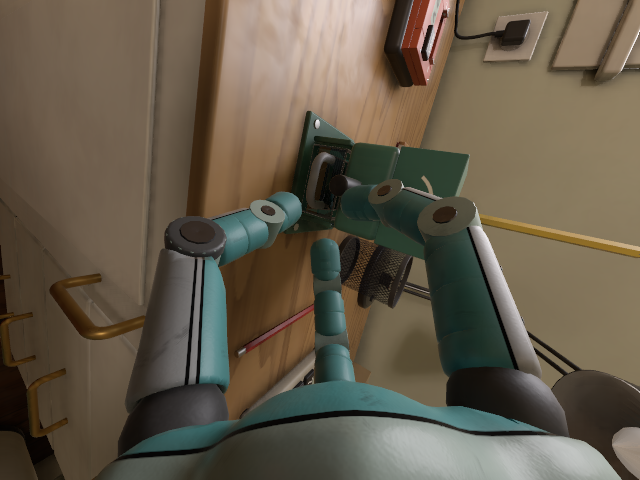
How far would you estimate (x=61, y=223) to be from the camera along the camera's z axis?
0.961 ft

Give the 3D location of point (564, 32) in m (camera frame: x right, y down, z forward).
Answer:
(0.471, -0.400, 0.454)

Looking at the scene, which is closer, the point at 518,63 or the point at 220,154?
the point at 220,154

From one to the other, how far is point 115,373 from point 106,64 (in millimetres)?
301

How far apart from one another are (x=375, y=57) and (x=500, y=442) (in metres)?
0.338

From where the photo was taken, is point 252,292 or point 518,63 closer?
point 252,292

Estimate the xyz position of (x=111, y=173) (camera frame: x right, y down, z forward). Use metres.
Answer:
(-0.182, -0.058, 0.206)

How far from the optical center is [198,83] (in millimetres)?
139

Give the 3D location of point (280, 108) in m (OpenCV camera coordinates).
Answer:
(-0.030, -0.099, 0.177)

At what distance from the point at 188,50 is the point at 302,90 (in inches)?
3.18

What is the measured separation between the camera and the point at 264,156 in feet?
0.585

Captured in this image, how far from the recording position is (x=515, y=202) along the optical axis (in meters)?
0.514

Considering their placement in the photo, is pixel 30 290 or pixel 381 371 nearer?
pixel 30 290

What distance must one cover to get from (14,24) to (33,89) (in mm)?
112

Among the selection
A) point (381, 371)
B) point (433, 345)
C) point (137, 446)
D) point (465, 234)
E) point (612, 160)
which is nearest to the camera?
point (137, 446)

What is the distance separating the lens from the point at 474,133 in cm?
54.0

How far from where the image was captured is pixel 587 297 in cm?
47.1

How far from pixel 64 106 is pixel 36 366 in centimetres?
56.1

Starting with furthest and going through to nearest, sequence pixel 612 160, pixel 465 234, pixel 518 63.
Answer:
1. pixel 518 63
2. pixel 612 160
3. pixel 465 234

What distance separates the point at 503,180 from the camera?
0.521 meters

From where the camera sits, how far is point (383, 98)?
322 mm

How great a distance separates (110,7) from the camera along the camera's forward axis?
7.08 inches
